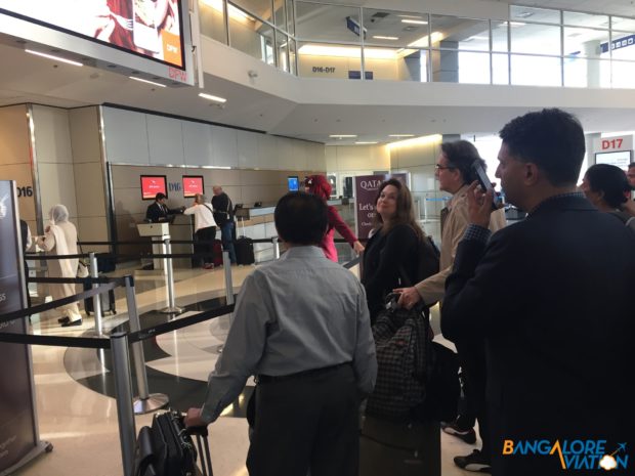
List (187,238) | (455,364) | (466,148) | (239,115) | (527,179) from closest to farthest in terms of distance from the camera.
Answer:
(527,179)
(455,364)
(466,148)
(187,238)
(239,115)

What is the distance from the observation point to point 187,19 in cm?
552

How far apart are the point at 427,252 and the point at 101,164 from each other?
1017 centimetres

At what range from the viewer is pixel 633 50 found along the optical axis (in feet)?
56.9

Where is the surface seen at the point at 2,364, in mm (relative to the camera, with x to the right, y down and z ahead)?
(-1917, 773, 2965)

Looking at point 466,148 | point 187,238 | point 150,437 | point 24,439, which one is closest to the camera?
point 150,437

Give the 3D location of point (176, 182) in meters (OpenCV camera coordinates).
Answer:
(-3.87, -1.52, 13.38)

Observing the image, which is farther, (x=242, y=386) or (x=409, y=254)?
(x=409, y=254)

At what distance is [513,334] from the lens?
49.3 inches

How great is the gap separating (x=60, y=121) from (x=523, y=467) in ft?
39.3

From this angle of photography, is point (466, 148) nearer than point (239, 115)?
Yes

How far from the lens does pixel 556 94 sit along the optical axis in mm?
15031

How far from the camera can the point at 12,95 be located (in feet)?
30.9

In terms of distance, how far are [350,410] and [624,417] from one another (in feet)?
2.82

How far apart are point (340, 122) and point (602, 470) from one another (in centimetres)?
1539

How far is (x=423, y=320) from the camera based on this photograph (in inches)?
81.5

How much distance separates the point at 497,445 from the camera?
1353 mm

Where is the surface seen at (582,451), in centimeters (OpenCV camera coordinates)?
(67, 54, 123)

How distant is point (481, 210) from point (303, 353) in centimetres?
75

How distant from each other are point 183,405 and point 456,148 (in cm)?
283

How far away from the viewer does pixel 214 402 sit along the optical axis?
5.52 feet

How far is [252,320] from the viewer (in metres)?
1.63

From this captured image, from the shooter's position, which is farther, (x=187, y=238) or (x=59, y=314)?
(x=187, y=238)
